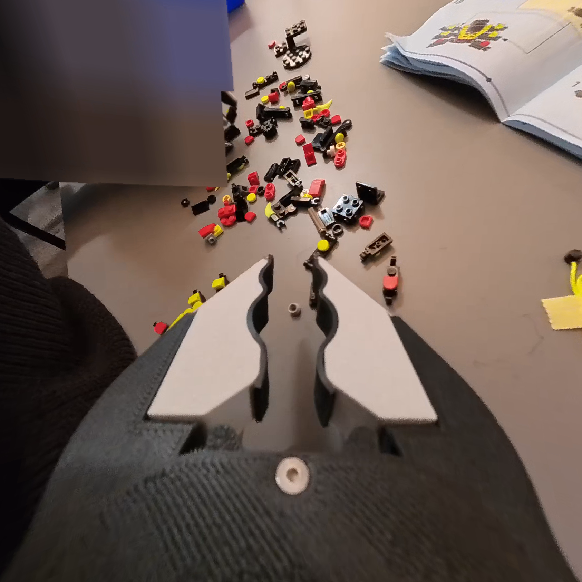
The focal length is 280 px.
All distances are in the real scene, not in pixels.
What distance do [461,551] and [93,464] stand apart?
66mm

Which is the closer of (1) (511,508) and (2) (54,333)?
(1) (511,508)

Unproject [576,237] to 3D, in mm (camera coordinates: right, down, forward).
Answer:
(149, -28, 141)

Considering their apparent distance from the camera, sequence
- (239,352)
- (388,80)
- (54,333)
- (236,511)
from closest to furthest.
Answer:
(236,511) < (239,352) < (54,333) < (388,80)

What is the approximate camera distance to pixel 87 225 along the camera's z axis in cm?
30.9

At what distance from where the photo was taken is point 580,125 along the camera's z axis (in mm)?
157

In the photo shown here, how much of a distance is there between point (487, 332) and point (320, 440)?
10.3 cm

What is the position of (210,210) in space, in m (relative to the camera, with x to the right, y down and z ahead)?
(-0.072, -0.074, 0.249)

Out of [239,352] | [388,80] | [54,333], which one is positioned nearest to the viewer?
[239,352]

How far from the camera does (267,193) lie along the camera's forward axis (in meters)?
0.227

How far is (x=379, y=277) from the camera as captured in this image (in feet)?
0.561

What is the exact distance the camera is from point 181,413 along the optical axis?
6.5 cm

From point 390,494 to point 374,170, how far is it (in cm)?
20.3

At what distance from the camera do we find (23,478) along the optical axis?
0.152m

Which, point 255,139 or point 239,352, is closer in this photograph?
point 239,352

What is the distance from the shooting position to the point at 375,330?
8.7cm

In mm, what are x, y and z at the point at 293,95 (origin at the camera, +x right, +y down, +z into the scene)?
(3, -195, 269)

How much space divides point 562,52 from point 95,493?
308 mm

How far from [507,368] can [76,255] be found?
37.3cm

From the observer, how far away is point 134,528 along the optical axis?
4.5cm

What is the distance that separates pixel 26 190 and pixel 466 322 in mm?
442

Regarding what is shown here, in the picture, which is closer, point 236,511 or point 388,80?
point 236,511

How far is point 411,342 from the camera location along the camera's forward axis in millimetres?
83
